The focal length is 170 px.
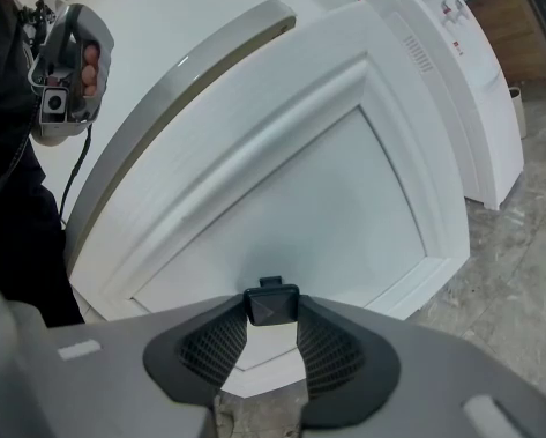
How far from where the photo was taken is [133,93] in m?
0.170

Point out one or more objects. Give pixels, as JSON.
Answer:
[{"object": "water dispenser", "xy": [464, 68]}, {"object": "small dark knob", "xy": [273, 302]}]

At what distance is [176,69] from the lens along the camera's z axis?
17.2 centimetres

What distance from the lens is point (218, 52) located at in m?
0.171

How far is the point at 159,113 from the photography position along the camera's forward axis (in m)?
0.193
